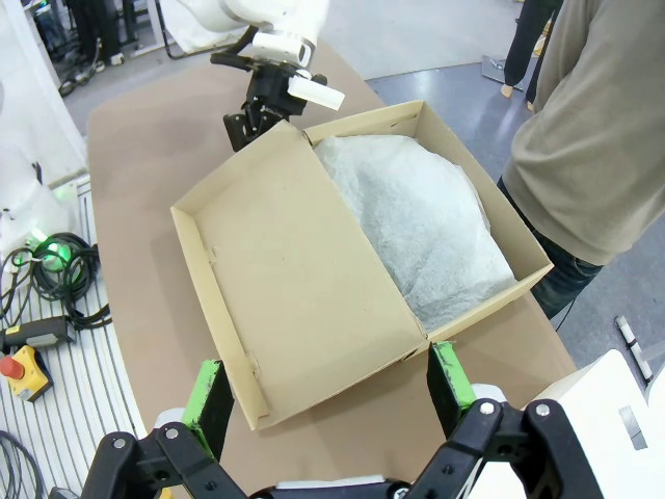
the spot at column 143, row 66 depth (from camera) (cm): 219
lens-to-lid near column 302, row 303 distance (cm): 45
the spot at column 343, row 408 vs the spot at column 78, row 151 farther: spot at column 78, row 151
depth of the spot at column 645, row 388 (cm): 119
